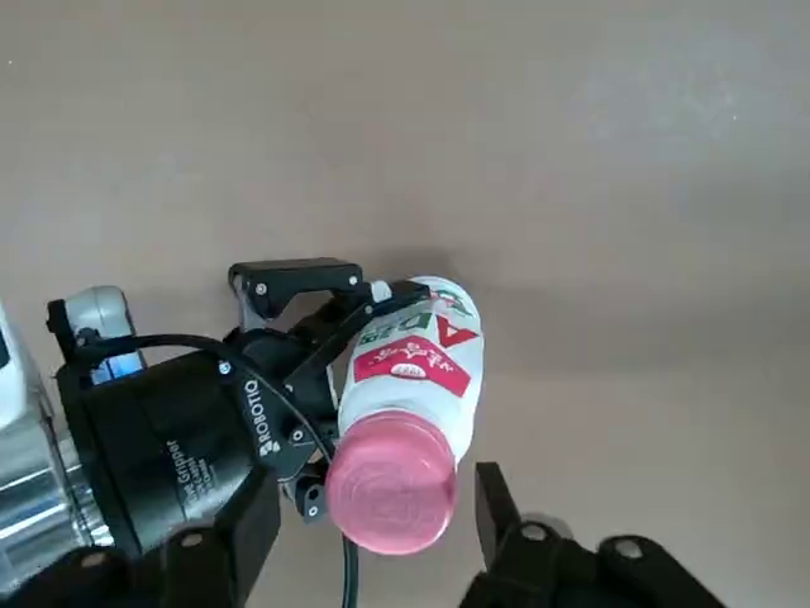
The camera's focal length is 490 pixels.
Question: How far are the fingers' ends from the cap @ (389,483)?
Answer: 11 millimeters

